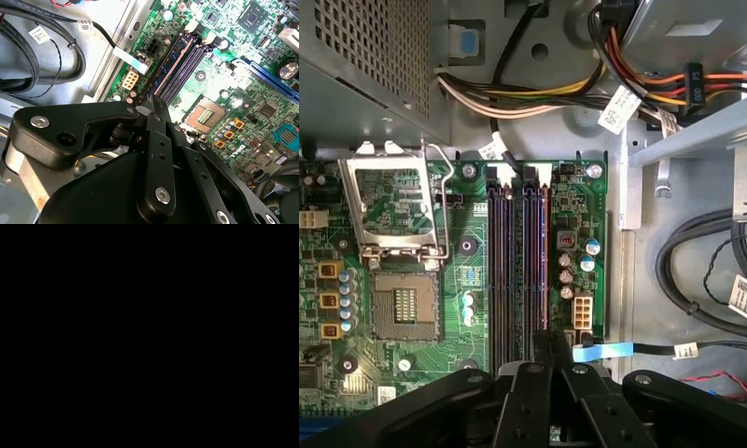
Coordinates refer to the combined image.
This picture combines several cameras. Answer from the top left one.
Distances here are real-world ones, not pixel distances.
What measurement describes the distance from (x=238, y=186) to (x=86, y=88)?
0.609 feet

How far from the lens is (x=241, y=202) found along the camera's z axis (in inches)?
3.36

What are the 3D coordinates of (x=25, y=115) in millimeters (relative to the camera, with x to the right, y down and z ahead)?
(-46, 1, 69)

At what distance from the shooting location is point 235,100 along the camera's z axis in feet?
0.735

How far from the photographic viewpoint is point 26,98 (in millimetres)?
214

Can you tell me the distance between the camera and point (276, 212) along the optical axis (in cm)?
20.7

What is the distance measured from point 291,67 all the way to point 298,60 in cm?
1.1

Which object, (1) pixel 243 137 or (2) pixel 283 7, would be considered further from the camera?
(1) pixel 243 137

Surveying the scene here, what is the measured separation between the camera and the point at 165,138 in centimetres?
9.8

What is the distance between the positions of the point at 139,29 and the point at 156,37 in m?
0.020

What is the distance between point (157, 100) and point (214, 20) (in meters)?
0.101

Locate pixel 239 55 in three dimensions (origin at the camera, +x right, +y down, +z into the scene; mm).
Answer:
(96, -61, 197)

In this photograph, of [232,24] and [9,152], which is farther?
[232,24]

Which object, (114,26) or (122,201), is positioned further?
(114,26)

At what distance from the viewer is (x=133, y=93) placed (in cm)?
19.6

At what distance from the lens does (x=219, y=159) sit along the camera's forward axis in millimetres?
112

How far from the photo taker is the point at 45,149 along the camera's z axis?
63 millimetres
